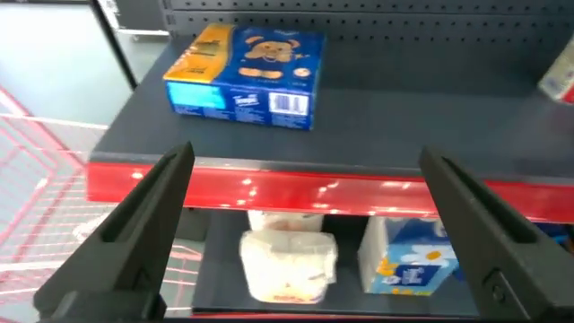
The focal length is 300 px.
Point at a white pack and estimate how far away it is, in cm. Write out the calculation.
Position in the image: (287, 264)
Opposite edges: (242, 265), (336, 268)
Span in pixels = sqrt((336 - 242)^2 + (268 - 265)^2) = 94 px
Real span: about 16.6 cm
Distance = focal length * real span / span in pixels = 300 * 16.6 / 94 = 53.0 cm
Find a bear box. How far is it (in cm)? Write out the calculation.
Position in the image: (244, 78)
Opposite edges: (174, 63), (317, 82)
Span in pixels = sqrt((317 - 174)^2 + (82 - 63)^2) = 144 px
Real span: about 16.1 cm
Distance = focal length * real span / span in pixels = 300 * 16.1 / 144 = 33.5 cm
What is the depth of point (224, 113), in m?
0.329
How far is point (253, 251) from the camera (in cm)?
51.8
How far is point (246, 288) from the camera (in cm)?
63.1
